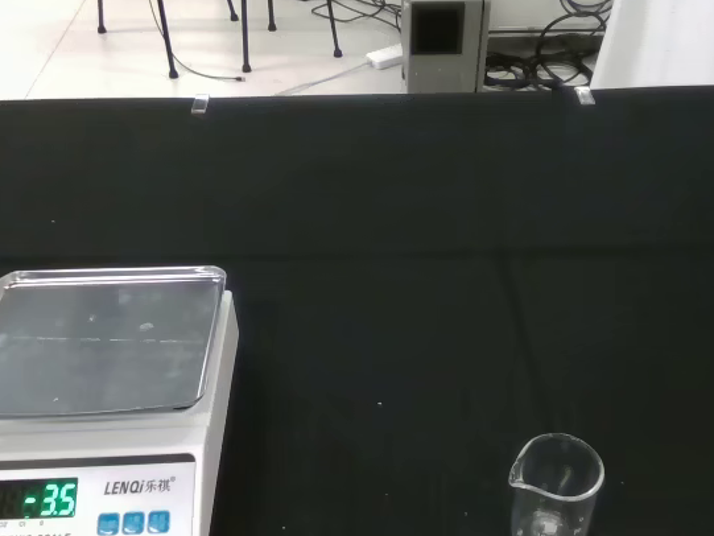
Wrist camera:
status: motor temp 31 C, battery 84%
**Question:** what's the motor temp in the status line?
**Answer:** 31 C

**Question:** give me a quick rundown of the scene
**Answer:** A digital scale with a metal plate sits at the left of a black-covered work surface, and a clear glass beaker stands at the lower right. Beyond the far edge there's a pale floor with thin black furniture legs, loose cables and a grey box-like unit.

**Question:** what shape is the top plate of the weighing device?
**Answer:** It's a flat rectangle with rounded corners.

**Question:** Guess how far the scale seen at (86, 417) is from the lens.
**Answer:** 21.8 inches or so.

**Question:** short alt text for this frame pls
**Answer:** Lab scale and glass beaker on a black surface

